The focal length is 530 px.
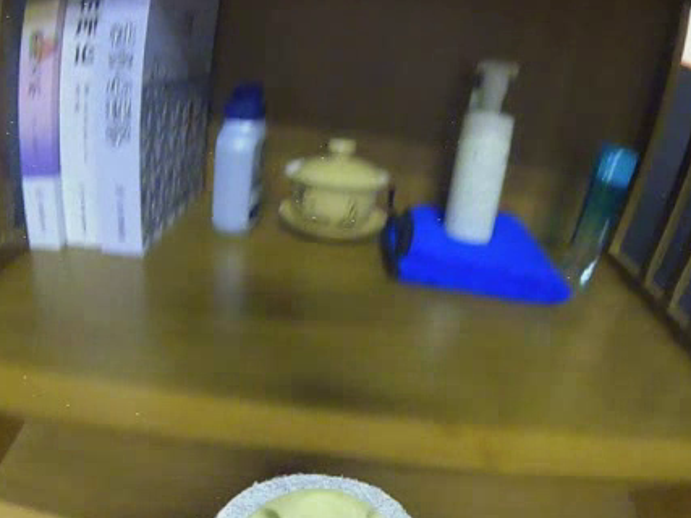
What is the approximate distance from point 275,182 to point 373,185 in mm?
142

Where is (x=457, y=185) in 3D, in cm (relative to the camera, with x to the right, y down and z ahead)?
(9.5, -7.6, 45.1)

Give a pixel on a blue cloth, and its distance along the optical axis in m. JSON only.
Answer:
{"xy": [489, 259], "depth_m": 0.405}

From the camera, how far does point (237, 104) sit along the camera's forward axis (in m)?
0.384

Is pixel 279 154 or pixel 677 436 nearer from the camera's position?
pixel 677 436

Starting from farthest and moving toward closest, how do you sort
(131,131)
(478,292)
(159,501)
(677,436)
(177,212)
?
(177,212), (478,292), (131,131), (159,501), (677,436)

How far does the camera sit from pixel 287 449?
0.218 metres

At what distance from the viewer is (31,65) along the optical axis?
0.989 feet

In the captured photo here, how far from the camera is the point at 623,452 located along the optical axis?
23.7 centimetres

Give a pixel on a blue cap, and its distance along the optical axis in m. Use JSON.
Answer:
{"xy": [245, 104], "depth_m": 0.383}

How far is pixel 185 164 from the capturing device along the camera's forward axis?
0.445 metres

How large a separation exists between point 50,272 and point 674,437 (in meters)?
0.425

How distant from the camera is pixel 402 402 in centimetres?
25.6

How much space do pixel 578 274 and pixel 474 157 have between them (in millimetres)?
160

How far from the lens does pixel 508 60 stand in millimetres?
467

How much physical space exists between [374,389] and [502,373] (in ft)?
0.272

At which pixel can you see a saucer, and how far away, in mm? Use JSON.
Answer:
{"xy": [334, 233], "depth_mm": 423}

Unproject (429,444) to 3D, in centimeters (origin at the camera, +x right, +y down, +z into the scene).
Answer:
(4.0, 9.7, 23.0)

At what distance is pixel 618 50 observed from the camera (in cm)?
45.1

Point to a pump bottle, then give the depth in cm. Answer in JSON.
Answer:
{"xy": [481, 157], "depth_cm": 43.1}

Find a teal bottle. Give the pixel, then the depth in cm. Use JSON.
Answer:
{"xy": [601, 201], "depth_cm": 43.8}

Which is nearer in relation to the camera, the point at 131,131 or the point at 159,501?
the point at 159,501
